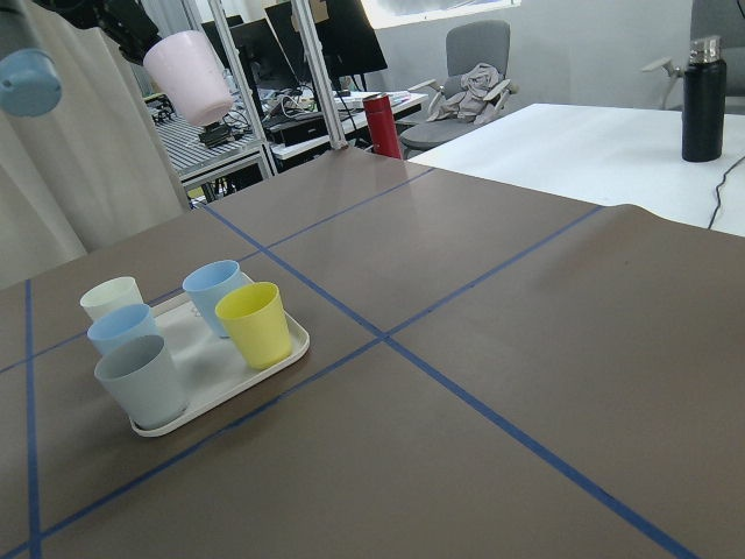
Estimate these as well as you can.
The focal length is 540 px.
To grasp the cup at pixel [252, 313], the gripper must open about 6.5 cm.
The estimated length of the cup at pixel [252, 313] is 10.1 cm.
